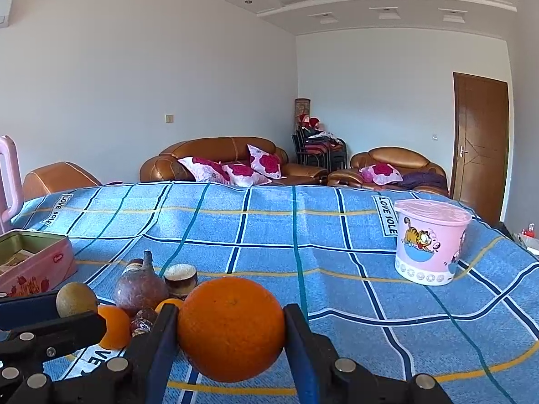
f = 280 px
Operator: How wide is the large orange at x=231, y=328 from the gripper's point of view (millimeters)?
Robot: 43
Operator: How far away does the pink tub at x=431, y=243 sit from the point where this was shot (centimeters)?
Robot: 24.6
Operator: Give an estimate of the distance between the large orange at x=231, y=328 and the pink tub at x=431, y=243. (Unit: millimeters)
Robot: 266
